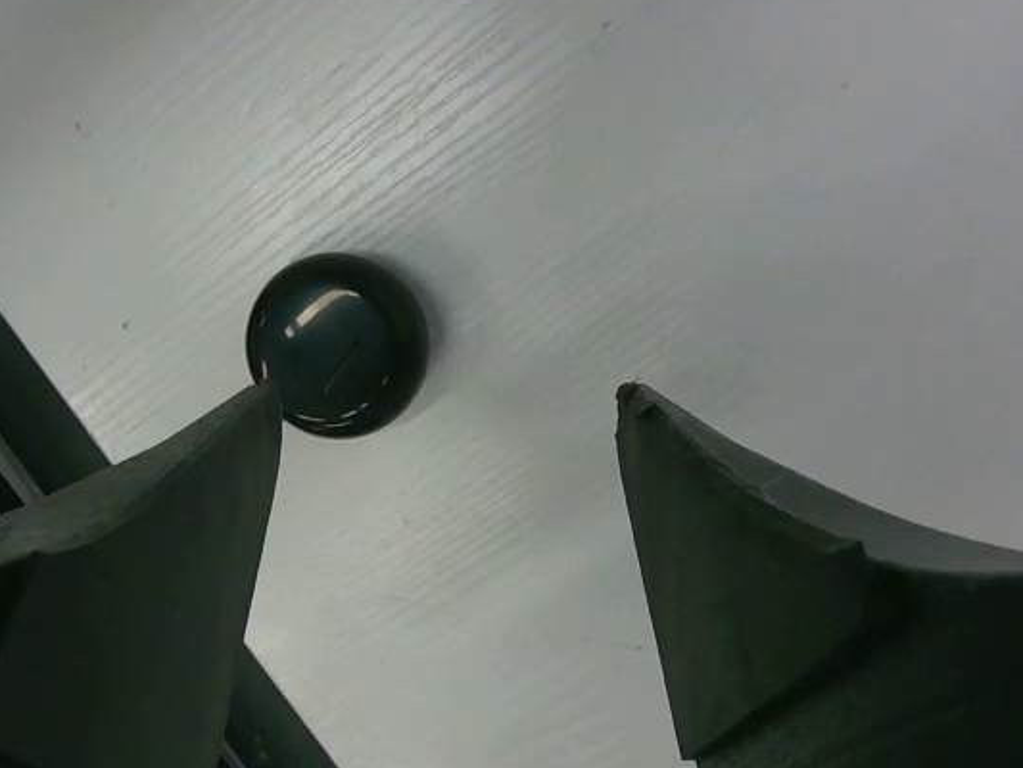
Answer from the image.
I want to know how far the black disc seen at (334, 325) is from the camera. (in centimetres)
From where the picture was taken, the black disc seen at (334, 325) is about 18.7 cm away.
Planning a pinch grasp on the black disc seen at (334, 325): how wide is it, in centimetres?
Width-wise, the black disc seen at (334, 325) comes in at 4.5 cm.
